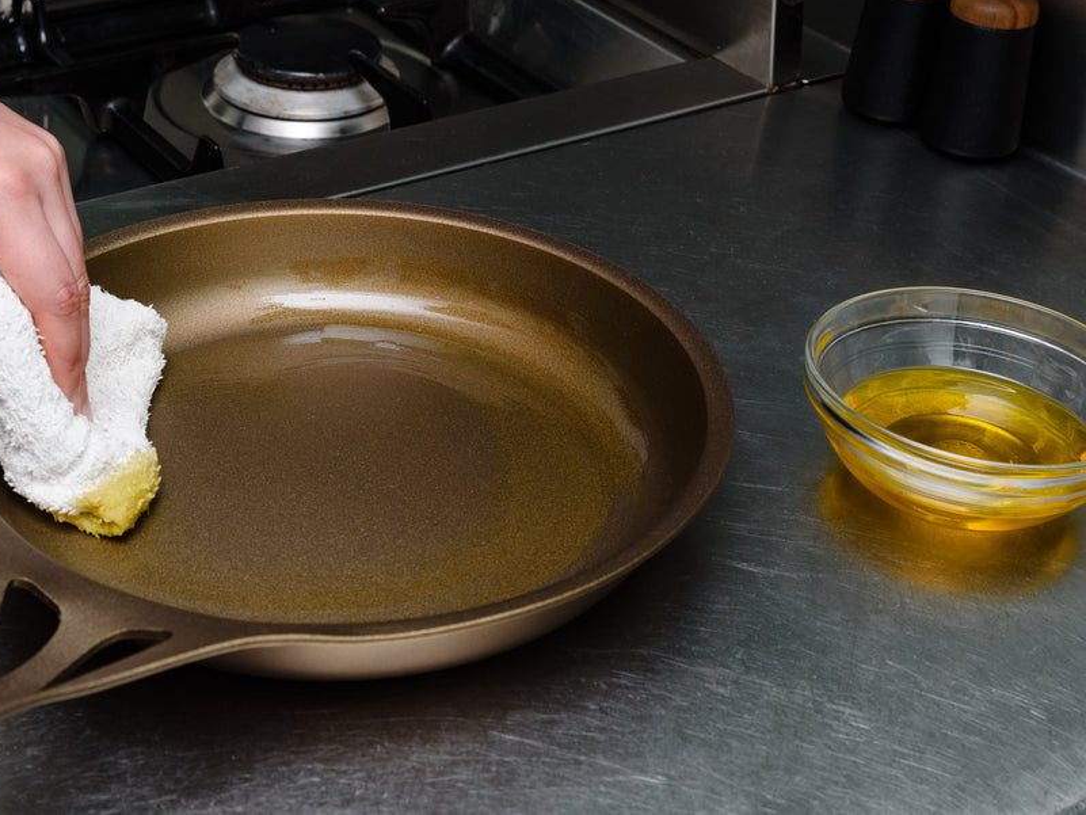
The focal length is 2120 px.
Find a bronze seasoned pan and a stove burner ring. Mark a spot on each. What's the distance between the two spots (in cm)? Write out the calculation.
Bronze seasoned pan: at (332, 464), depth ≈ 80.4 cm
Stove burner ring: at (293, 106), depth ≈ 107.6 cm
Offset across the image ≈ 16.9 cm
Depth offset = 107.6 - 80.4 = 27.2 cm
Straight-line distance = √(offset across the image² + depth offset²) = √(16.9² + 27.2²) = 32.0 cm
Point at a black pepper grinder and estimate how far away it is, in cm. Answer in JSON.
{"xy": [980, 71], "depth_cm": 99.2}
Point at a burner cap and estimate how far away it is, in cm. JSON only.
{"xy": [303, 52], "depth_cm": 108.1}
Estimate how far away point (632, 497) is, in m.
0.79
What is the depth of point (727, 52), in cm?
109.8
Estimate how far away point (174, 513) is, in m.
0.78
